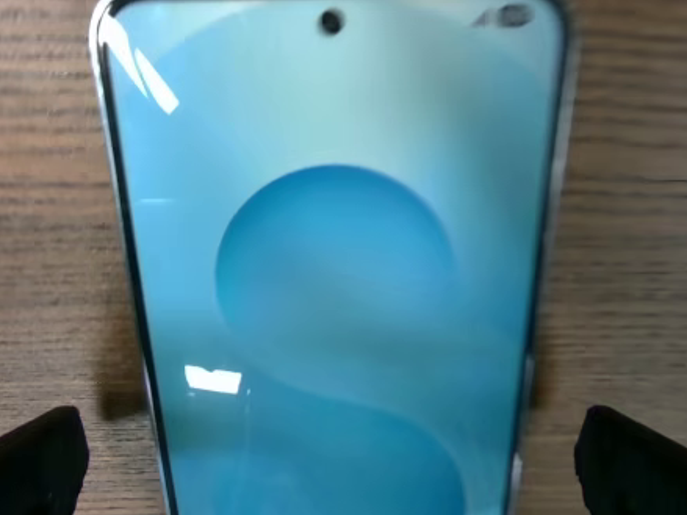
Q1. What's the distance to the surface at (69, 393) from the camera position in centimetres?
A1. 10.2cm.

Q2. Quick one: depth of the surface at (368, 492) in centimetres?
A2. 10.7cm.

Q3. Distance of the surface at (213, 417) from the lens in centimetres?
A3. 10.0cm.

